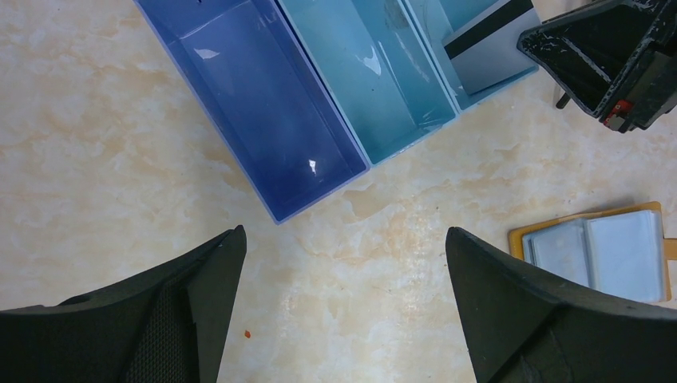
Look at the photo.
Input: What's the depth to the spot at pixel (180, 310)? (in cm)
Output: 9.2 centimetres
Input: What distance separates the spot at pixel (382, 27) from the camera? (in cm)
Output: 26.9 centimetres
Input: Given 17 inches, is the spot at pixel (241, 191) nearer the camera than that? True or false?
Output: True
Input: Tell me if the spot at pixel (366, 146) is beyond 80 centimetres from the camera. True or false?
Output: False
